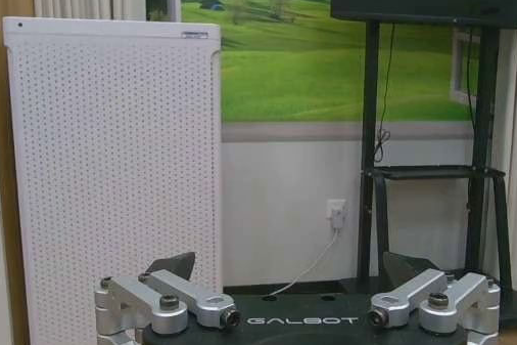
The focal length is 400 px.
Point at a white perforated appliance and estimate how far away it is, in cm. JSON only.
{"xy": [115, 193], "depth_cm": 113.4}
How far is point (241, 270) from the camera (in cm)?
178.4
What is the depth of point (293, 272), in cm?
181.8
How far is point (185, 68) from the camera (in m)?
1.113
